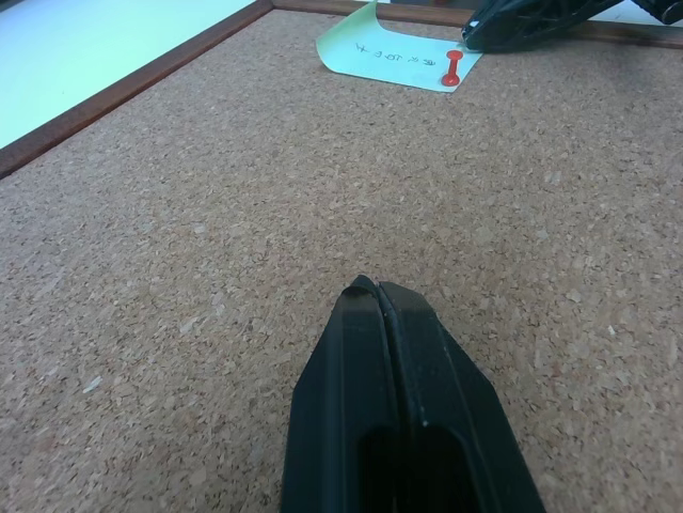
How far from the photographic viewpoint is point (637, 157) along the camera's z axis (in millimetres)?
137

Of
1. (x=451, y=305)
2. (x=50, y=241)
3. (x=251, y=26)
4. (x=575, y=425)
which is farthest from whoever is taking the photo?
(x=251, y=26)

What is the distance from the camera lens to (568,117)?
156 millimetres

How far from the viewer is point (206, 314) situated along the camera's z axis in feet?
0.37

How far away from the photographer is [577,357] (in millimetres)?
94

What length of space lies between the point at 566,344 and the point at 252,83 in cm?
17.4

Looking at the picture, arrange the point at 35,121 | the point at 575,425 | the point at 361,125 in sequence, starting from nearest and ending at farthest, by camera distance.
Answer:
the point at 575,425
the point at 361,125
the point at 35,121

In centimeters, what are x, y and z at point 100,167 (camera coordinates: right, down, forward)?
(-9.6, -3.8, 16.5)

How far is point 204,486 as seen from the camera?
0.278ft

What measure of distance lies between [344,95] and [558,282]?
0.12 m

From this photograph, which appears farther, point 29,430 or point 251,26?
point 251,26

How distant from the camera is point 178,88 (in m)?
0.20

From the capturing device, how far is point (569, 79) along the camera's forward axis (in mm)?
173

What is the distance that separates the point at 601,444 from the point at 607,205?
73mm

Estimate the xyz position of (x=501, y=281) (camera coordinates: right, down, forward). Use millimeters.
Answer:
(42, 5, 110)

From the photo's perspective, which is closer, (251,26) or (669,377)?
(669,377)

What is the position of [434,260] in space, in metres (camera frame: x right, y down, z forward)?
(0.026, 0.000, 0.117)

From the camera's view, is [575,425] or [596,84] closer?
[575,425]

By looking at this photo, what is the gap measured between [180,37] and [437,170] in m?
0.21

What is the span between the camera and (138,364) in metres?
0.10

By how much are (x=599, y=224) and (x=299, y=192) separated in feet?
0.30

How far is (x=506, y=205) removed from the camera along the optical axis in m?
0.13

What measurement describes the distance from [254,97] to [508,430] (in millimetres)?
173
